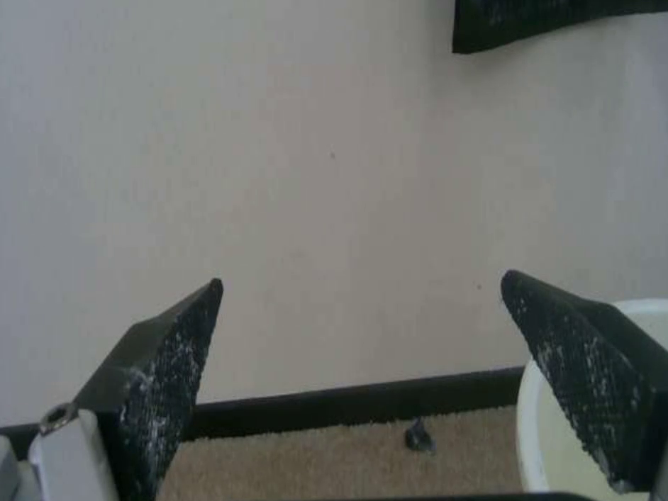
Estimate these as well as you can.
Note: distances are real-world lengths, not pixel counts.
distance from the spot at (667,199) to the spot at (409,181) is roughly 13.0 inches
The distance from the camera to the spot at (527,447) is 6.8 inches.
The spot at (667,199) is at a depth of 17.2 inches.
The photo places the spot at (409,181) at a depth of 16.8 inches.
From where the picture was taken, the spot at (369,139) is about 16.1 inches away.
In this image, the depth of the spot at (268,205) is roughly 17.1 inches.
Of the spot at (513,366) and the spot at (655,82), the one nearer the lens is the spot at (655,82).
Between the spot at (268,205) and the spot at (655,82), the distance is 18.1 inches.
